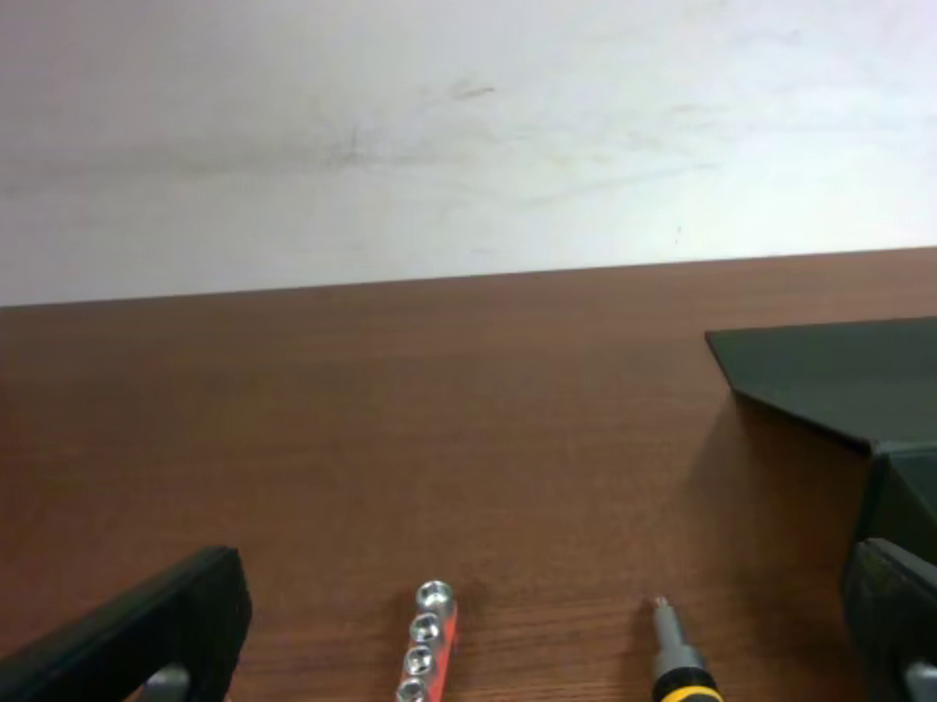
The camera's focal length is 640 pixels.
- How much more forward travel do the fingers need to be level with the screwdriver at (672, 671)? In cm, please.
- I'd say 9.0cm.
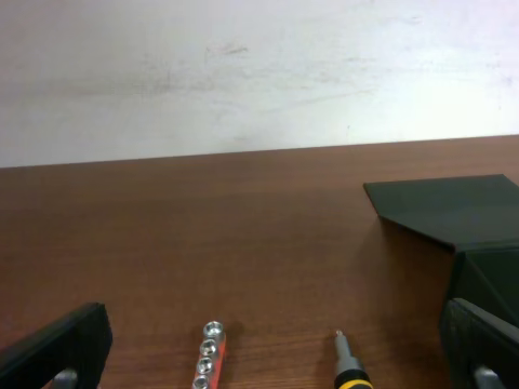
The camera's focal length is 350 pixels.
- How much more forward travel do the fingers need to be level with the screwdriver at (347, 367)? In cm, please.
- I'd say 9.3cm.
